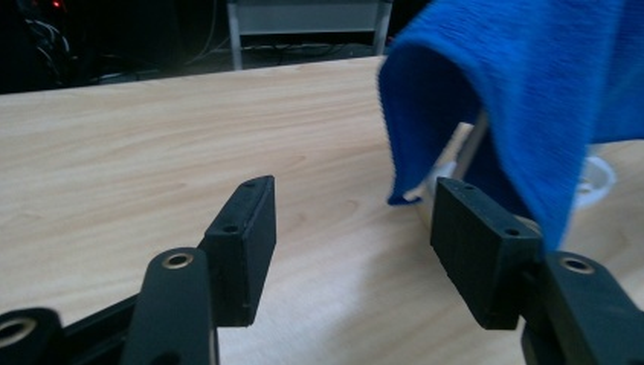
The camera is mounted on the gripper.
farther from camera: the spot at pixel (562, 274) or the spot at pixel (89, 17)? the spot at pixel (89, 17)
Looking at this photo, what's the depth of the spot at pixel (420, 293)? 20.2 cm
The spot at pixel (249, 303) or the spot at pixel (276, 316), farther from camera? the spot at pixel (276, 316)
quick check: the spot at pixel (342, 26) or the spot at pixel (324, 112) closer to cam? the spot at pixel (324, 112)
How much is the distance from the spot at pixel (342, 26) to the spot at pixel (276, 316)? 170.3 cm
